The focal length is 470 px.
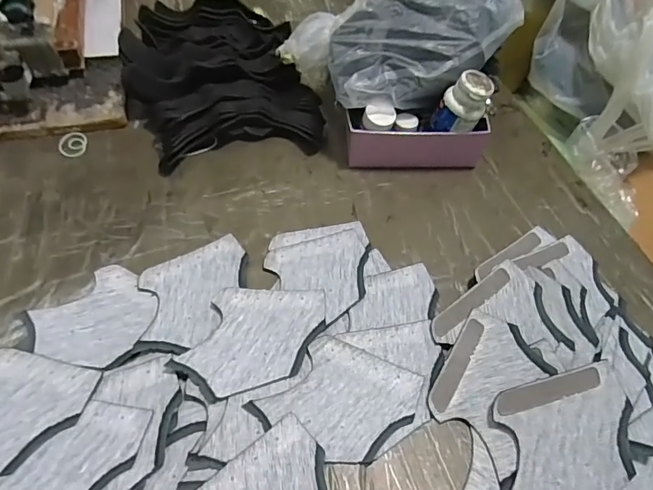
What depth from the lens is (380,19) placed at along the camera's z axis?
0.53 metres

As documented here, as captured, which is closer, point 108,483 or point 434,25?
point 108,483

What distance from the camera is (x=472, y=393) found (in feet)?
1.33

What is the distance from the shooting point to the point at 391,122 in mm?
538

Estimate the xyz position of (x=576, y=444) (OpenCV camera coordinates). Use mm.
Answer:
(201, 160, 372)

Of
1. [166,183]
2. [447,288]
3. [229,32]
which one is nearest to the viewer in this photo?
[447,288]

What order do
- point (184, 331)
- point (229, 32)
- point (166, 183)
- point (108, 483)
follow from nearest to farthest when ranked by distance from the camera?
point (108, 483), point (184, 331), point (166, 183), point (229, 32)

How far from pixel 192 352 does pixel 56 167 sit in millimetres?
313

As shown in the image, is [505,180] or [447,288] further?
[505,180]

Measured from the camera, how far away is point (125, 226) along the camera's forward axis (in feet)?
1.69

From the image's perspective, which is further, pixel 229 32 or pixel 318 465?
pixel 229 32

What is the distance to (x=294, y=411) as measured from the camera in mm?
393

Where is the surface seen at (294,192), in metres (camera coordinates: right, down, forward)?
(-0.037, -0.063, 0.557)

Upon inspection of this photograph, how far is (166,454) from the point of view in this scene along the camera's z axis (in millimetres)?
372

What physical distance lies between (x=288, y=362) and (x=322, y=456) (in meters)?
0.08

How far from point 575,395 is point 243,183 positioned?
0.41m

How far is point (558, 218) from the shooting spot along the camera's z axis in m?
0.54

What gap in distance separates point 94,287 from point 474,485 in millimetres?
389

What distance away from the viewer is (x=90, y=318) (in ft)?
1.46

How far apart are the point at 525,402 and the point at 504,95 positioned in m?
0.46

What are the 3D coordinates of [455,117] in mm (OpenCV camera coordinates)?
(146, -144, 527)

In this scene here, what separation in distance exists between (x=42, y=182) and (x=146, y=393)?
0.30 metres

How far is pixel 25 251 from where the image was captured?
0.49 meters
